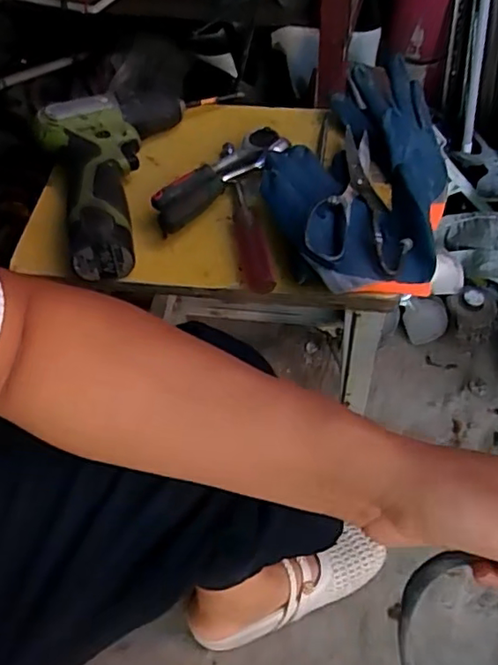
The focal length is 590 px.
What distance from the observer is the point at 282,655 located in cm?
71.2

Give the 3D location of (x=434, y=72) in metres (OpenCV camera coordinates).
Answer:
(0.362, -0.505, 1.110)

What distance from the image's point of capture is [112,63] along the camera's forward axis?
121.7 centimetres

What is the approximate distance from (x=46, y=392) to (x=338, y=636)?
0.579 m

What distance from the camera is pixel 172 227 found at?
1.610ft

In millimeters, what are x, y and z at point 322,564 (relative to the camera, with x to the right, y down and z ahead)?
(87, 274, 707)

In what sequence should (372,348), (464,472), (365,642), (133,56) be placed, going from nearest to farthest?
(464,472) < (372,348) < (365,642) < (133,56)

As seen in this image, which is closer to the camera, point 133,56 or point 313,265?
point 313,265

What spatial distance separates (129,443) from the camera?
0.297 m

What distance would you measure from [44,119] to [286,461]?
1.335 feet

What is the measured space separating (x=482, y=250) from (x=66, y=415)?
0.809 metres

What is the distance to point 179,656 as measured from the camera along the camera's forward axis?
719mm

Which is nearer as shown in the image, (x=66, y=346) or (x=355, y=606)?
(x=66, y=346)

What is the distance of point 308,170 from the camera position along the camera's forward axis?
1.649ft

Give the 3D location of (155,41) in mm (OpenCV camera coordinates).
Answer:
(-190, -592, 1172)

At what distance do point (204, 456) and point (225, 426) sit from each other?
0.019 meters

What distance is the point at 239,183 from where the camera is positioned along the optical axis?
0.532m

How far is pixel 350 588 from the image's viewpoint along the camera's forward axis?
0.724 m

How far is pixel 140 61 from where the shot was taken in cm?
121.4

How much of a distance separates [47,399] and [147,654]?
55.1 centimetres

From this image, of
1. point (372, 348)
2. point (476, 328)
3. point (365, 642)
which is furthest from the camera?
point (476, 328)

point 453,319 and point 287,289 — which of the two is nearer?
point 287,289

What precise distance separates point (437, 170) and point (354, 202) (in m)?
0.157
